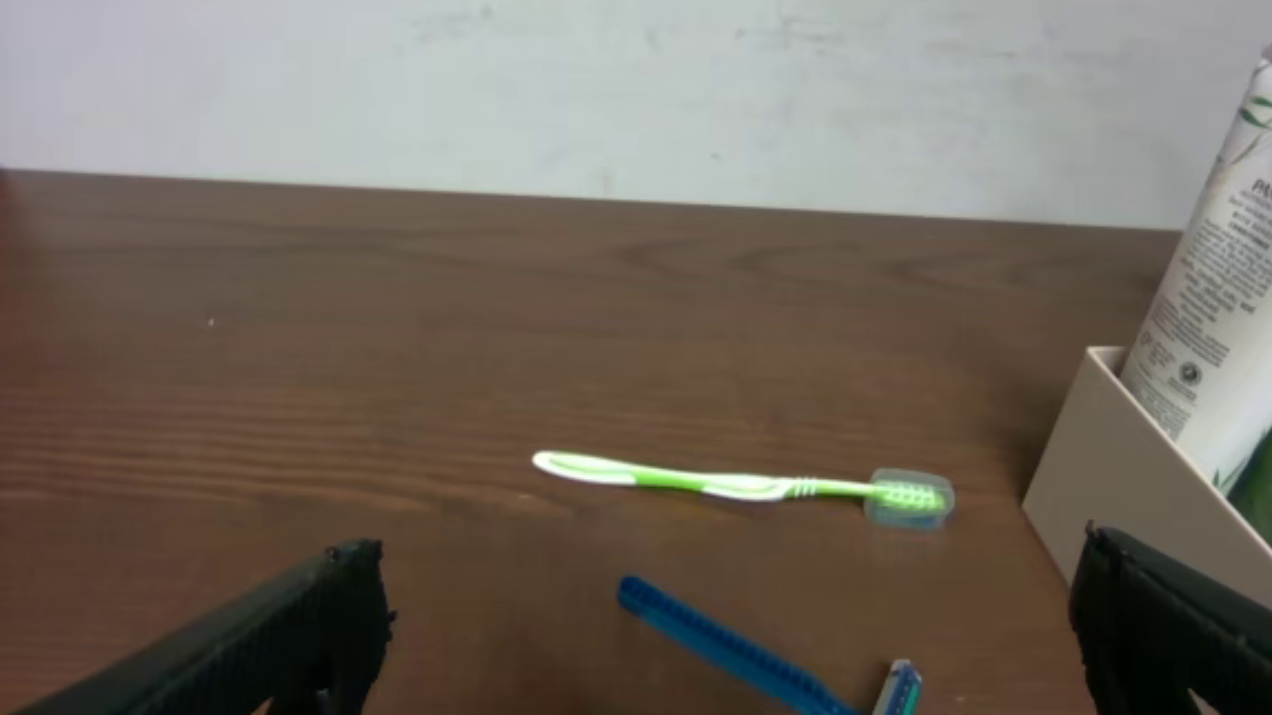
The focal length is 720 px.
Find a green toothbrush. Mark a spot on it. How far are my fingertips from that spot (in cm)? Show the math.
Where the fingertips would meet: pixel (708, 572), depth ≈ 9.5 cm
Green toothbrush: pixel (911, 500), depth ≈ 31.5 cm
Forward = object depth − fingertip depth = 31.5 − 9.5 = 22.0 cm
Right of the fingertips ≈ 8.6 cm
Down from the fingertips ≈ 4.7 cm
Distance = √(forward² + right² + down²) = √(22.0² + 8.6² + 4.7²) = 24.1 cm
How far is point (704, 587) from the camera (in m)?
0.29
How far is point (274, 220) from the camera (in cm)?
54.1
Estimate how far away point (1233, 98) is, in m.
0.58
